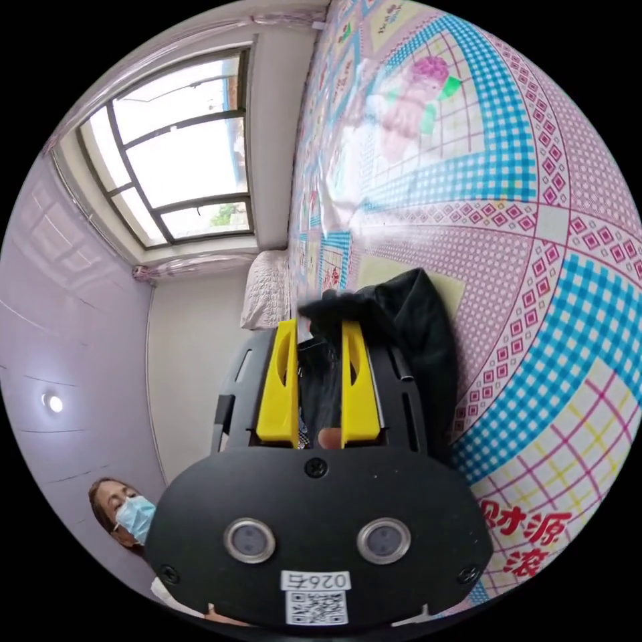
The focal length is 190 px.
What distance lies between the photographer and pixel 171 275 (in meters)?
2.214

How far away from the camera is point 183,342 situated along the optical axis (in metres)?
2.341

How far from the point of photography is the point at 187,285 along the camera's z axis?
244.1 cm

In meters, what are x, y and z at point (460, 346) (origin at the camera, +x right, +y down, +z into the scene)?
(0.110, 0.014, 0.126)

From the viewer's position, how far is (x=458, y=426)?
12.0 centimetres

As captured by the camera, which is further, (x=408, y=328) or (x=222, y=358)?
(x=222, y=358)

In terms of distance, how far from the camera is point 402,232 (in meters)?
0.188

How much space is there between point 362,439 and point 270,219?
7.426 ft

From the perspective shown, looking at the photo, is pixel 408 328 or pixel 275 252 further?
pixel 275 252

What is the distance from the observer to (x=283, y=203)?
1710 mm

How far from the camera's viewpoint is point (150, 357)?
2230mm

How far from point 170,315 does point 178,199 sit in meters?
1.652

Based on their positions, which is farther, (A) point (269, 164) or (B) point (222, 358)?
(B) point (222, 358)

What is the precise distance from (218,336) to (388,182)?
2.725m

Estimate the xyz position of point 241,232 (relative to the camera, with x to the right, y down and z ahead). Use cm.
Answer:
(-104.5, -126.2, 221.1)

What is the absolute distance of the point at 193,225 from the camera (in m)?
1.934

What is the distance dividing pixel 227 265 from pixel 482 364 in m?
2.803

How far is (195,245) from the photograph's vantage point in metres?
2.135

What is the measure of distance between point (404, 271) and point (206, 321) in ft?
9.254

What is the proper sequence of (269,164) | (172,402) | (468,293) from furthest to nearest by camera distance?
(172,402) → (269,164) → (468,293)

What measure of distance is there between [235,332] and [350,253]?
8.122 ft

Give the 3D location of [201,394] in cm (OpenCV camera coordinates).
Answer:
(-168.9, 93.4, 229.4)

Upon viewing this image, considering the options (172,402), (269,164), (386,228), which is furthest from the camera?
(172,402)
